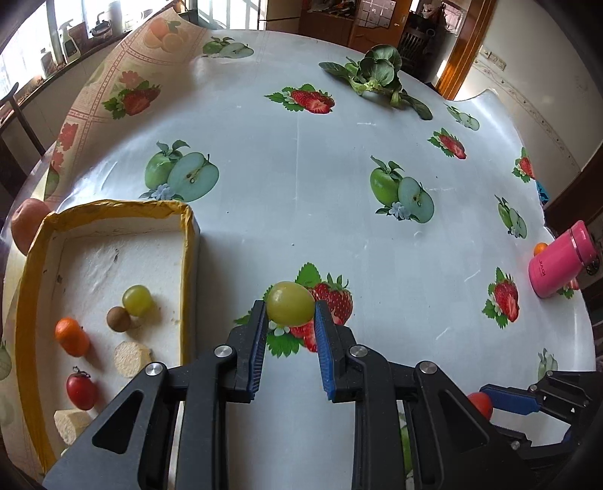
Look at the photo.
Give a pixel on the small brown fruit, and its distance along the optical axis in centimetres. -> 119,318, 14 centimetres
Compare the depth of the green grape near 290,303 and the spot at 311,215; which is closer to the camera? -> green grape near 290,303
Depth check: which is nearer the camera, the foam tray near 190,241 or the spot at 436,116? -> foam tray near 190,241
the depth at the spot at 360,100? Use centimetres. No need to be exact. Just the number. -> 29
